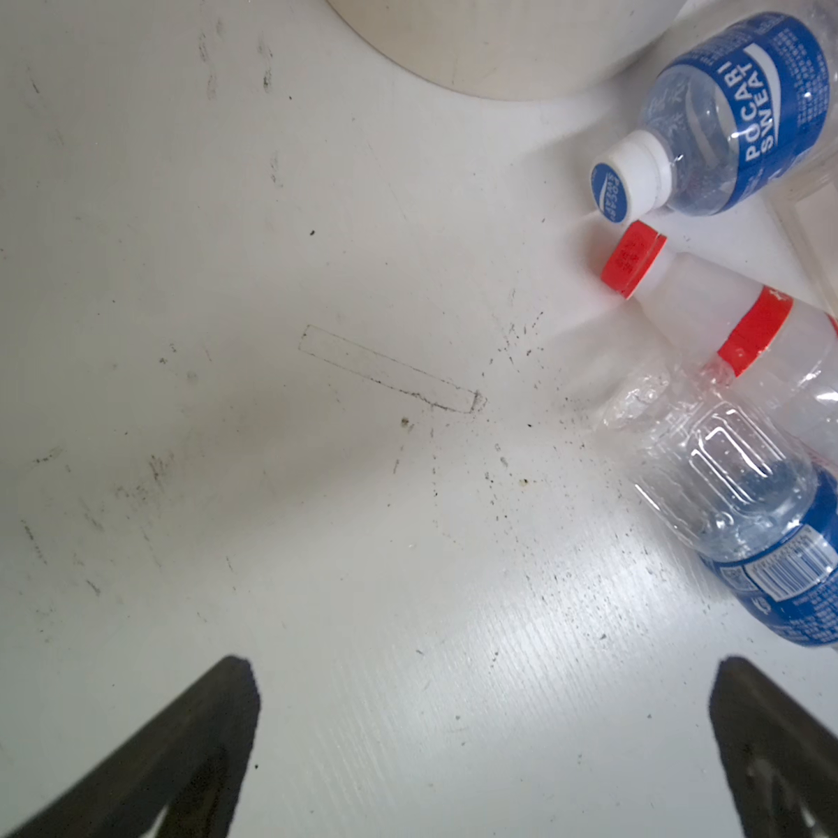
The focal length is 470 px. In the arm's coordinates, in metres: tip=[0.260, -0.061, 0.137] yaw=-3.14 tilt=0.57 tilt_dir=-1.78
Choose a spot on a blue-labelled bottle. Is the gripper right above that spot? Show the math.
Blue-labelled bottle: pixel (774, 525)
Spot straight below the gripper: (448, 558)
Error right in the picture ≈ 0.120 m
Error up in the picture ≈ 0.020 m
Picture right, in the arm's axes = (cos(yaw), sin(yaw)) = (cos(-3.14), sin(-3.14)) = (-1.000, -0.002)
Picture up, in the arm's axes = (-sin(yaw), cos(yaw)) = (0.002, -1.000)
Move = error right × picture right + error up × picture up = 0.120 × (-1.000, -0.002) + 0.020 × (0.002, -1.000) = (-0.120, -0.020) m
Target = tip + move = (0.260, -0.061) + (-0.120, -0.020) = (0.140, -0.081) m
Distance to move = √((-0.120)² + (-0.020)²) = 0.122 m
Lined up (within 0.02 m)? 0.122 ≥ 0.02, so no
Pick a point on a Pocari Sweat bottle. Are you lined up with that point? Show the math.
Pocari Sweat bottle: pixel (788, 82)
Spot straight below the gripper: (448, 558)
Error right in the picture ≈ 0.124 m
Error up in the picture ≈ 0.177 m
Picture right, in the arm's axes = (cos(yaw), sin(yaw)) = (cos(-3.14), sin(-3.14)) = (-1.000, -0.002)
Picture up, in the arm's axes = (-sin(yaw), cos(yaw)) = (0.002, -1.000)
Move = error right × picture right + error up × picture up = 0.124 × (-1.000, -0.002) + 0.177 × (0.002, -1.000) = (-0.124, -0.177) m
Target = tip + move = (0.260, -0.061) + (-0.124, -0.177) = (0.136, -0.238) m
Distance to move = √((-0.124)² + (-0.177)²) = 0.216 m
Lined up (within 0.02 m)? 0.216 ≥ 0.02, so no
